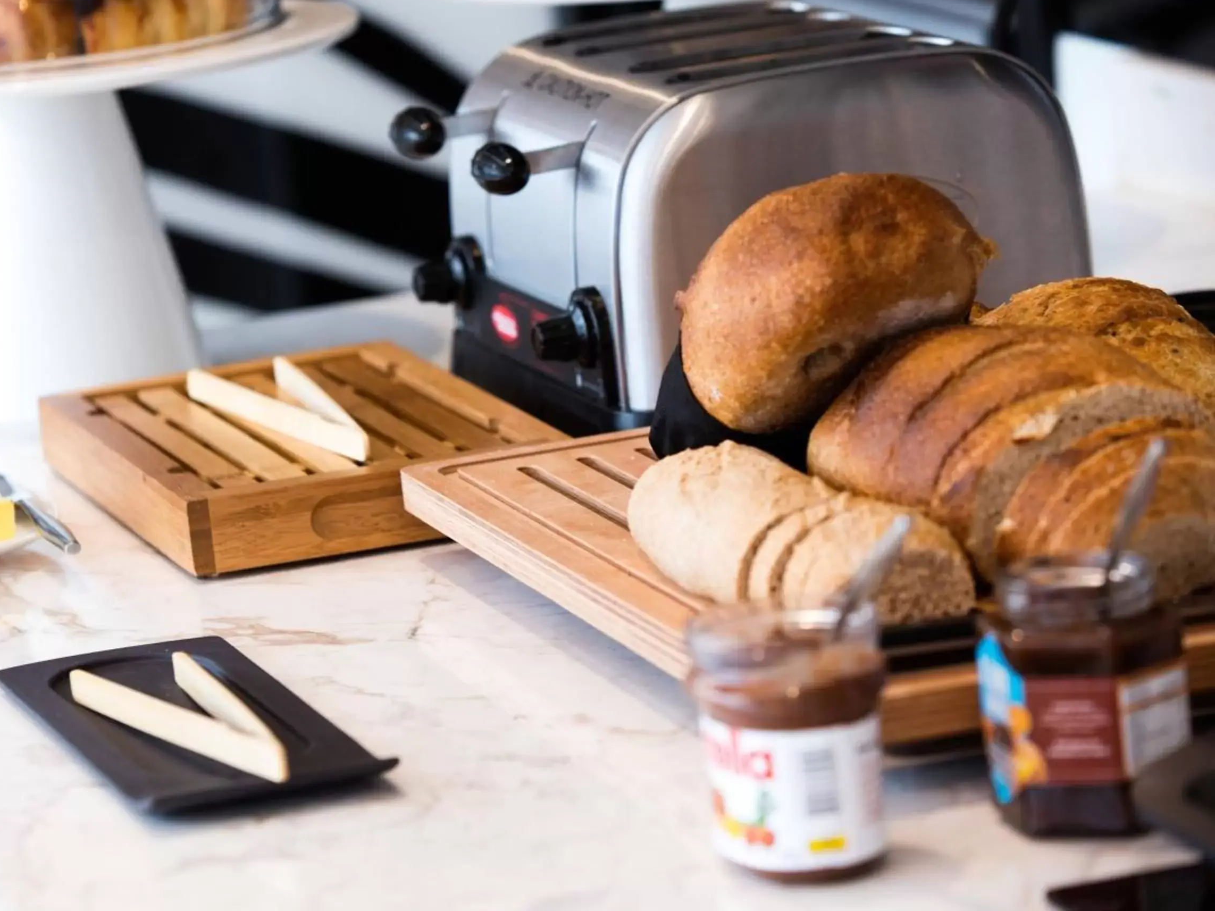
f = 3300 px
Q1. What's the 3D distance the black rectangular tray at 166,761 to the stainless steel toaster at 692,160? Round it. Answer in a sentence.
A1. The segment joining the black rectangular tray at 166,761 and the stainless steel toaster at 692,160 has a length of 0.4 meters.

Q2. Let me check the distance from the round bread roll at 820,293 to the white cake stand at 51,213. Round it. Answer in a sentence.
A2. The direct distance between the round bread roll at 820,293 and the white cake stand at 51,213 works out to 0.6 meters.

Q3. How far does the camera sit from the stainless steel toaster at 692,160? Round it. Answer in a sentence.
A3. The depth of the stainless steel toaster at 692,160 is 1.5 meters.

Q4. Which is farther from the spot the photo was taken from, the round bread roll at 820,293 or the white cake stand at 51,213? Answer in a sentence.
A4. Depth comparison of the round bread roll at 820,293 and the white cake stand at 51,213: the farther is the white cake stand.

